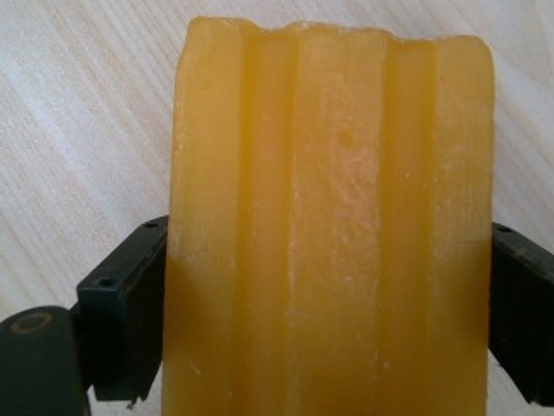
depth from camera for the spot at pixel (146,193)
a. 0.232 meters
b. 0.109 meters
b.
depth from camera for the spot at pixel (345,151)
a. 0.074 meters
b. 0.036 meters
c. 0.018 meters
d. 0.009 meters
a.
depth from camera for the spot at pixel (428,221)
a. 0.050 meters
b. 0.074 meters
b.
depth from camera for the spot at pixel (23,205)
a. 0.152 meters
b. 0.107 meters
b.
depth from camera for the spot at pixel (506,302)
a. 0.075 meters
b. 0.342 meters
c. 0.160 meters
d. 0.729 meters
a.
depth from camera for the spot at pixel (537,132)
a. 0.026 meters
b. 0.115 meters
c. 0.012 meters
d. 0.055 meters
b.
